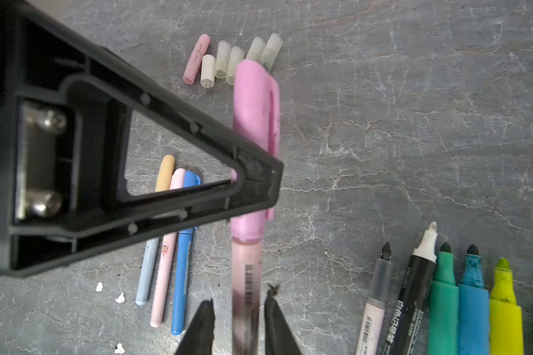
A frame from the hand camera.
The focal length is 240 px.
**Question:** Find a pink pen. Give the pixel, then the depth in mm.
**Answer:** <246, 280>, 89 mm

**Question:** Distance the end effector must still advance to draw level with the uncapped markers seen at <472, 323>?
**Answer:** around 30 mm

